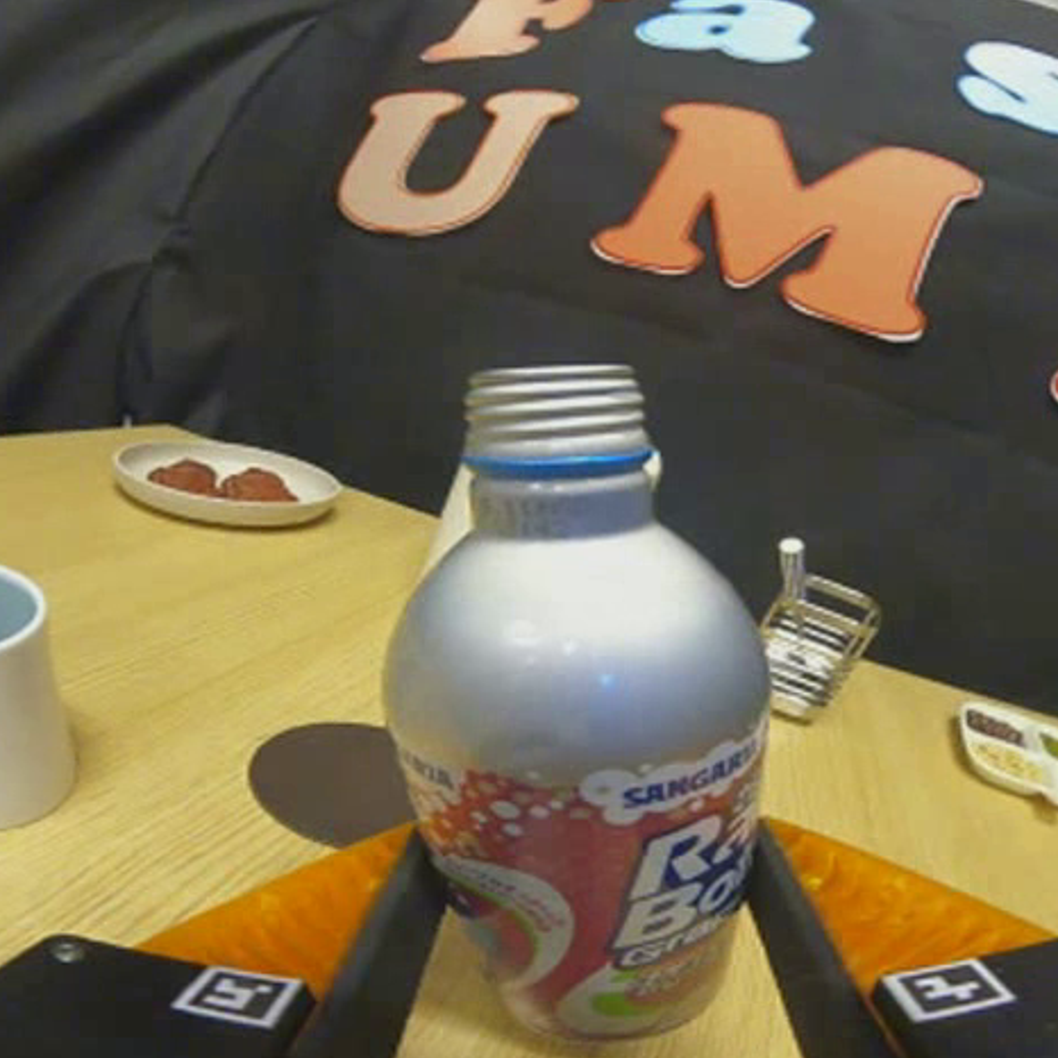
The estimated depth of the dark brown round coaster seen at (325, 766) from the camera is 27.7 centimeters.
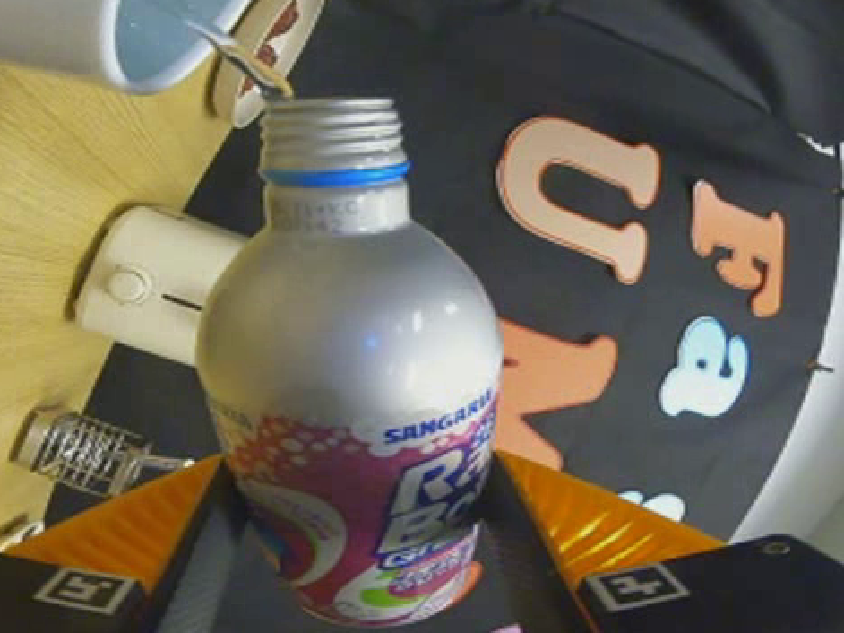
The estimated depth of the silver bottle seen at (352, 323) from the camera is 9.9 centimeters.
